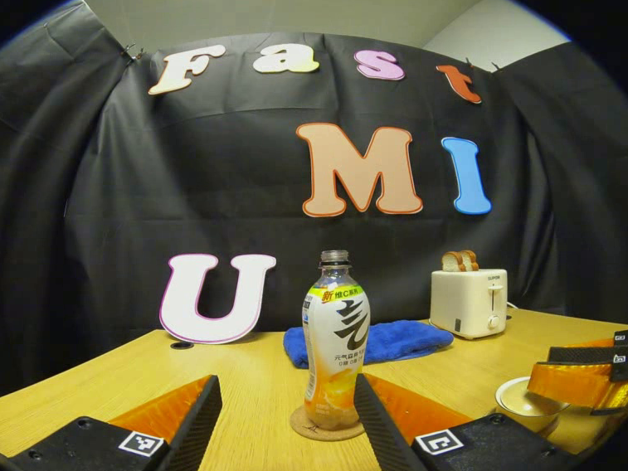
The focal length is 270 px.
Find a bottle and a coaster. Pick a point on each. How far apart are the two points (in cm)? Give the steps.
Bottle: at (334, 302), depth: about 21.3 cm
Coaster: at (305, 426), depth: about 22.5 cm
Difference in the image plane: about 15.6 cm
Depth difference = 22.5 - 21.3 = 1.2 cm
Total distance = sqrt(difference in the image plane^2 + depth difference^2) = sqrt(15.6^2 + 1.2^2) = 15.6 cm
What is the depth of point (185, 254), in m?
0.678
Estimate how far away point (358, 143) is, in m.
0.689
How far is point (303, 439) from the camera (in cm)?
20.7
